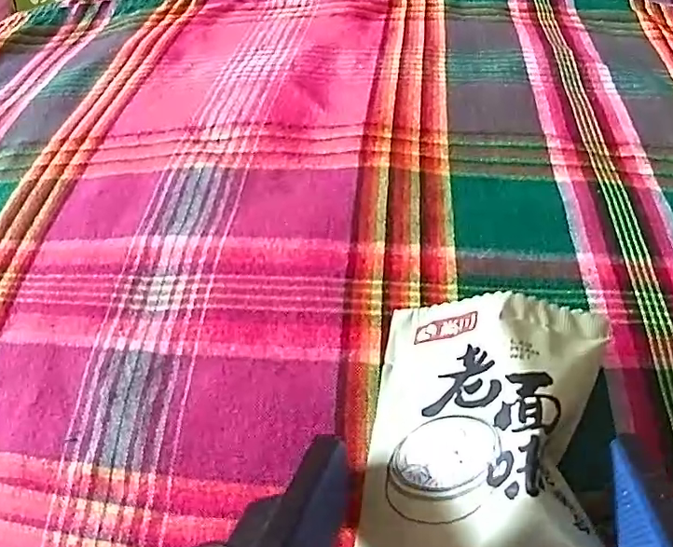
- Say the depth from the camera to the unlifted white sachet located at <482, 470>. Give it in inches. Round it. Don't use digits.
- Four inches.
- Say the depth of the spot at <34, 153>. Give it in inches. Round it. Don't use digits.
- Nine inches.
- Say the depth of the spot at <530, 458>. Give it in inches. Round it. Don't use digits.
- Four inches.
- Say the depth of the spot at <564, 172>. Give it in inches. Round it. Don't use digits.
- Seven inches.
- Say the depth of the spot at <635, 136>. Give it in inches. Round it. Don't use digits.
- Eight inches.
